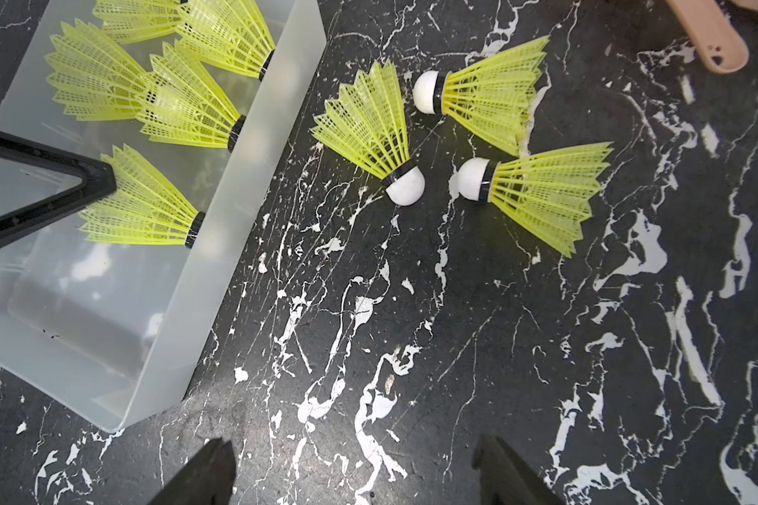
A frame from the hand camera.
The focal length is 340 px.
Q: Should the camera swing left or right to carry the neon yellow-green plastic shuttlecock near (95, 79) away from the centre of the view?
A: right
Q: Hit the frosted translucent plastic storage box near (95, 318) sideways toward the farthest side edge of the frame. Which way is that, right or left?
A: right
